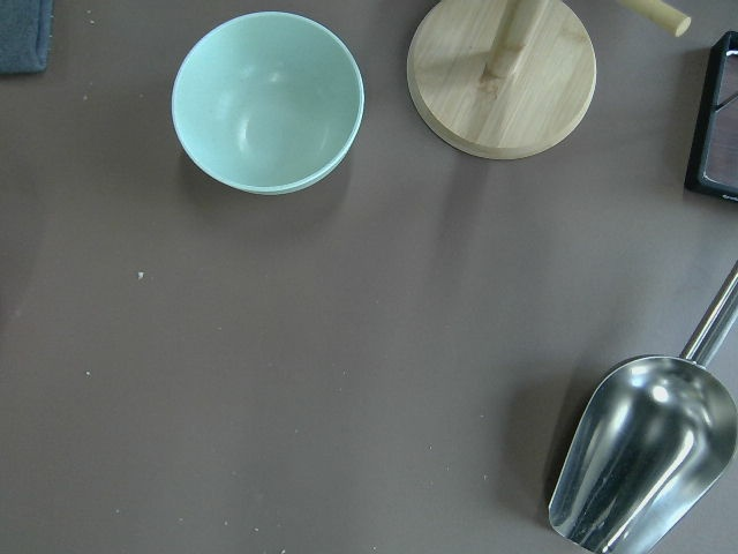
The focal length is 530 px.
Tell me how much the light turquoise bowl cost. I can't tell what the bowl cost from this photo.
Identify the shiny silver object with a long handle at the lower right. It is a metal scoop.
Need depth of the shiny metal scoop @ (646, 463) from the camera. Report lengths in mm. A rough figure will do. About 363 millimetres
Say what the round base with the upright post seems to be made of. It seems to be made of light-coloured wood, possibly bamboo.
